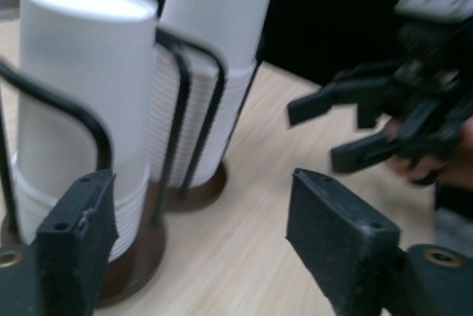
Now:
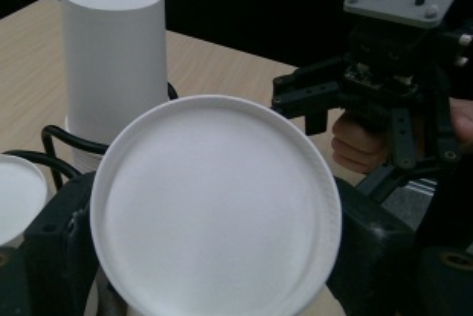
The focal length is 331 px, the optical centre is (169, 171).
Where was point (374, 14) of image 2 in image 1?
moved
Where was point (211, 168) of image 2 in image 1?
out of view
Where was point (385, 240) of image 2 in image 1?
on the gripper
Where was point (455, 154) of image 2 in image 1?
moved
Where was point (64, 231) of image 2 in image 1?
on the gripper
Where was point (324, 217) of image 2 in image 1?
moved
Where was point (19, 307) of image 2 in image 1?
on the gripper
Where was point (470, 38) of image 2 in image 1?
moved
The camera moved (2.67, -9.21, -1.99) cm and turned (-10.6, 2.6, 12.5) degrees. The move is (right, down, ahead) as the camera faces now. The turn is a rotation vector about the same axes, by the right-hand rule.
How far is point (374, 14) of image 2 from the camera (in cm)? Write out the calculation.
Same point in image 1: it moved, so can't triangulate
Estimated depth ≈ 19.6 cm
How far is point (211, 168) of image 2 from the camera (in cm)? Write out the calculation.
Same point in image 1: out of view, so can't triangulate
Estimated depth ≈ 7.8 cm
